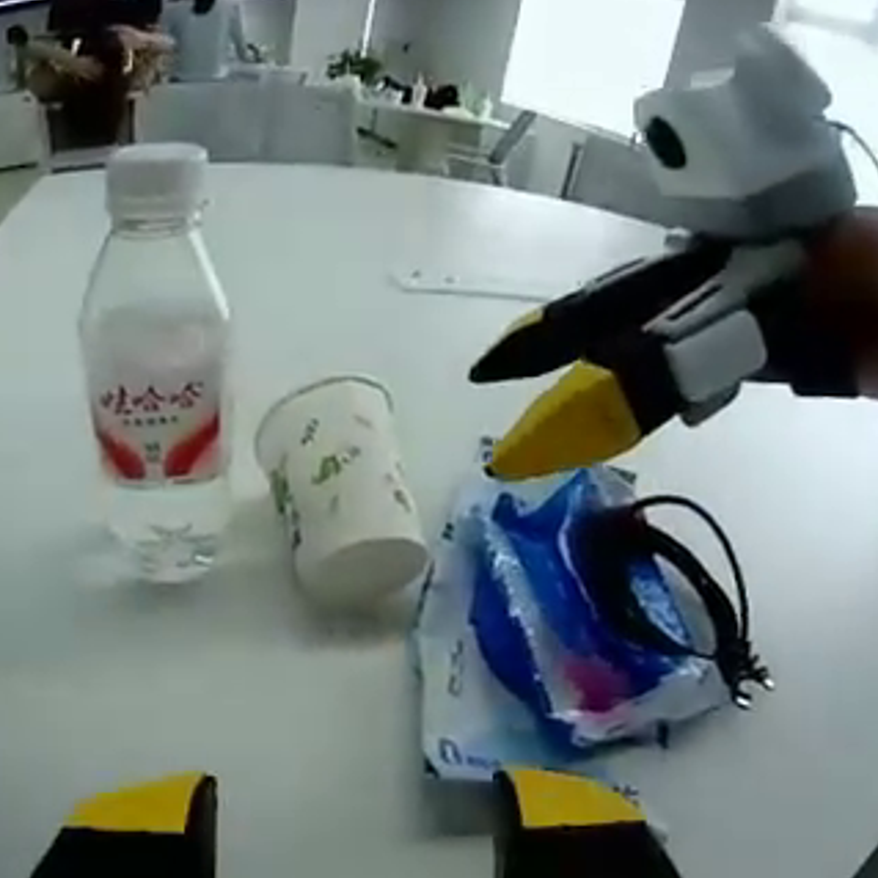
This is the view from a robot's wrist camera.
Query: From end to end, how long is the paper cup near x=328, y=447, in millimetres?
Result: 99
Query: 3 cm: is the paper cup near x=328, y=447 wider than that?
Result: Yes
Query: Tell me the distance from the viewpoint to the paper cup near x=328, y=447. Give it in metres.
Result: 0.233
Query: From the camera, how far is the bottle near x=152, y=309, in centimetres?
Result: 16.0
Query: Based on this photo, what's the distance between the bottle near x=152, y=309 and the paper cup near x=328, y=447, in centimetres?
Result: 9.5
